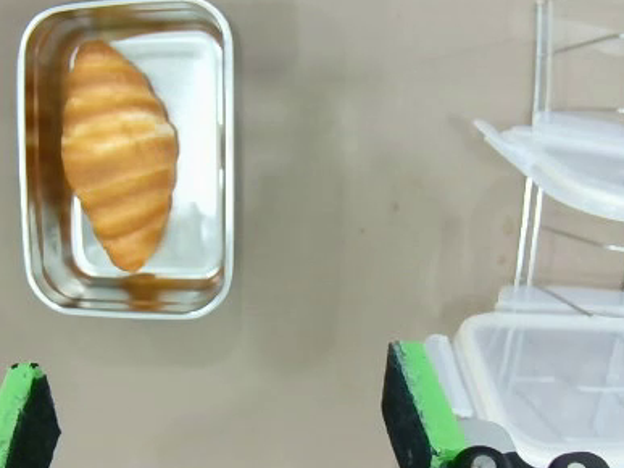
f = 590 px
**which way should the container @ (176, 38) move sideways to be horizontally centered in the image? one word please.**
right

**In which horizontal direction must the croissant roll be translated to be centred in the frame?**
right

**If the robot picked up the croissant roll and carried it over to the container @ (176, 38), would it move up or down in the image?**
up

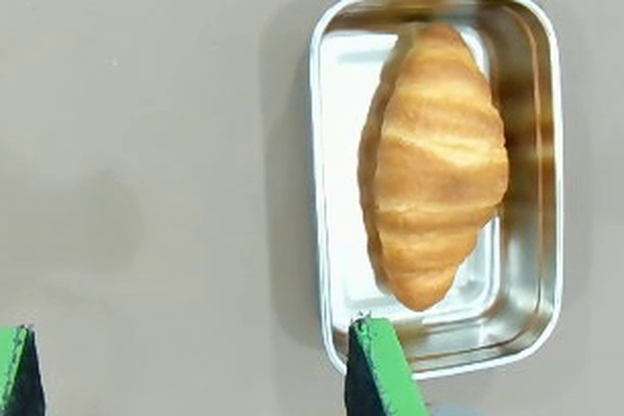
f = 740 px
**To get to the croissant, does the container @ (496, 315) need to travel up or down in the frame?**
up

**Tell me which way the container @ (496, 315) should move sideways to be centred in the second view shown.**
left

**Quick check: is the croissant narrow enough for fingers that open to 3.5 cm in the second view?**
no

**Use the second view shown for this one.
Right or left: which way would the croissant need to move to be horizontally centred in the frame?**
left

